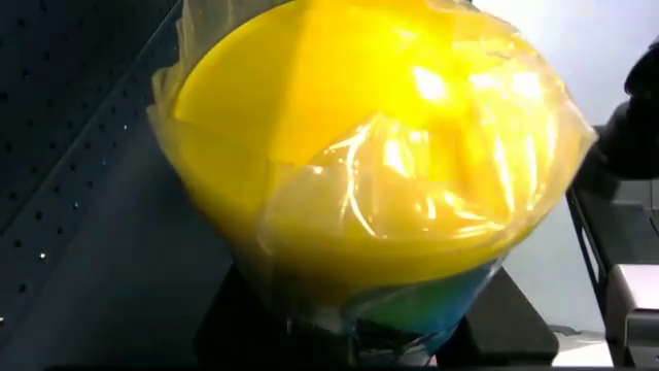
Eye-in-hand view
how far is it the spot at pixel (165, 198) to the spot at pixel (138, 242)
Measure in cm. -> 4.9
From where this photo was taken, how far away is the spot at pixel (67, 121) (cm)? -> 30.2
Distance of the spot at pixel (627, 114) from the lens (cm)? -> 40.8
Any idea how far the spot at pixel (627, 114) is from the spot at pixel (67, 121) (cm)? -> 59.9
What's the z-distance of the spot at pixel (68, 208) from the camera (cm)? -> 30.1
How far away from the viewer does the spot at pixel (640, 308) sit (cm)? -> 35.4
What's the 3D distance the spot at pixel (640, 308) to the spot at pixel (68, 208) (cm)? -> 56.4
